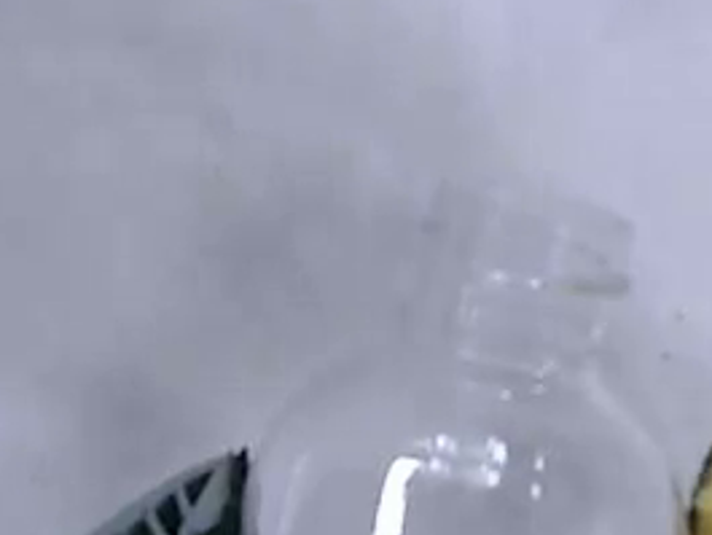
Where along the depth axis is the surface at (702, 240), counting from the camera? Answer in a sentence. The camera is 129 mm from the surface at (702, 240).
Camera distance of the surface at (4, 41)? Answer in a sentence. It's 127 mm away.
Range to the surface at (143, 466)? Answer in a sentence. It's 134 mm away.
